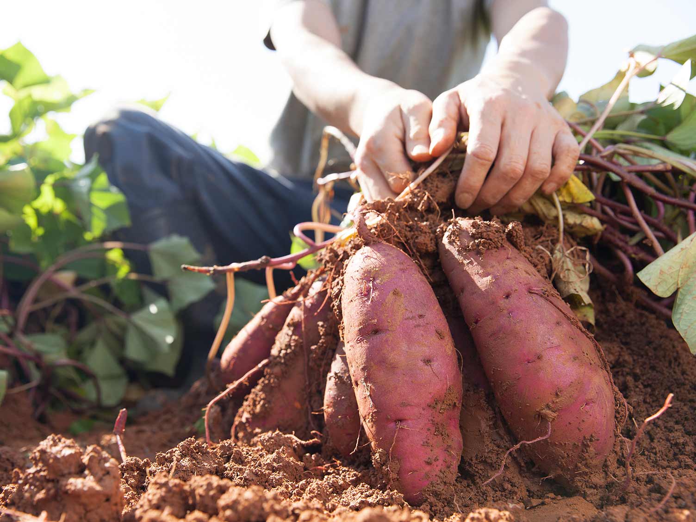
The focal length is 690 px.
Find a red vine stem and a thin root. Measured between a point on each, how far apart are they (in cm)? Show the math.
Red vine stem: at (263, 260), depth ≈ 52.9 cm
Thin root: at (516, 449), depth ≈ 45.1 cm
Difference across the image ≈ 21.3 cm
Depth difference = 52.9 − 45.1 = 7.8 cm
Straight-line distance = √(difference across the image² + depth difference²) = √(21.3² + 7.8²) = 22.7 cm
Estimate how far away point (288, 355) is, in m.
0.528
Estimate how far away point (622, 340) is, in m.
0.546
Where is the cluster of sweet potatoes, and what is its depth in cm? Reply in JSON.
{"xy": [429, 363], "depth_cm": 44.3}
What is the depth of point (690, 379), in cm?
50.3
